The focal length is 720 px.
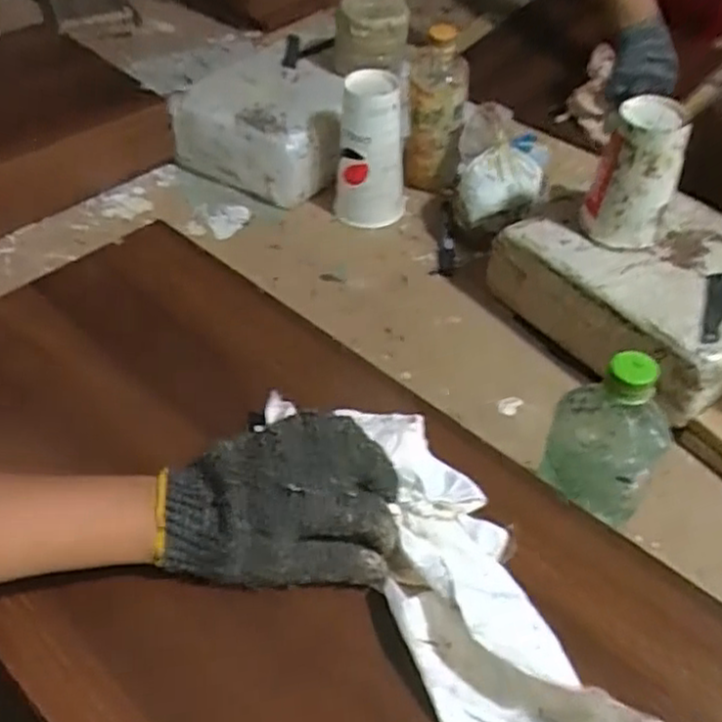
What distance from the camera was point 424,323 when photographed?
0.754 meters

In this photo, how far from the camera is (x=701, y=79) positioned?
103.9 centimetres

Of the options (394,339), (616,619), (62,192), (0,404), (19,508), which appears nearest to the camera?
(19,508)

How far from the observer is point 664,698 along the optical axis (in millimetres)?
411

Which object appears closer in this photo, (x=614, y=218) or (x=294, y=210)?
(x=614, y=218)

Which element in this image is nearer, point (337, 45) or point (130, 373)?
point (130, 373)

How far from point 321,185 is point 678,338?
429 mm

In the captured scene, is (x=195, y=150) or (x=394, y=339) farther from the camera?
(x=195, y=150)

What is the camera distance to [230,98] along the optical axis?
33.10 inches

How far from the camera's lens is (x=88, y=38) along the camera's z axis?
3.479 ft

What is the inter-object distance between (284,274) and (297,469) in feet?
1.325

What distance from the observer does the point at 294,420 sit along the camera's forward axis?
46.5 centimetres

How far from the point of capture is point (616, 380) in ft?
1.572

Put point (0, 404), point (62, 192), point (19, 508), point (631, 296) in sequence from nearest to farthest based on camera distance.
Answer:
point (19, 508), point (0, 404), point (631, 296), point (62, 192)

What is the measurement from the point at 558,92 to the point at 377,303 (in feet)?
1.537

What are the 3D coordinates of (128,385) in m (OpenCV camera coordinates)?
(-0.189, 0.020, 0.589)

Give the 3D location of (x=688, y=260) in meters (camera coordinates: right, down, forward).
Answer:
(0.312, -0.096, 0.692)

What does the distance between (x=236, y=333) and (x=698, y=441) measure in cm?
42.2

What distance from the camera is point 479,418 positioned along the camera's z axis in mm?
698

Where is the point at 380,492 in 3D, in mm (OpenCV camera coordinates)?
(12, 79, 438)

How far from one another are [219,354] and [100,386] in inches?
3.91

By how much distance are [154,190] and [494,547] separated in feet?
2.046

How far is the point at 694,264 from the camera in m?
0.690
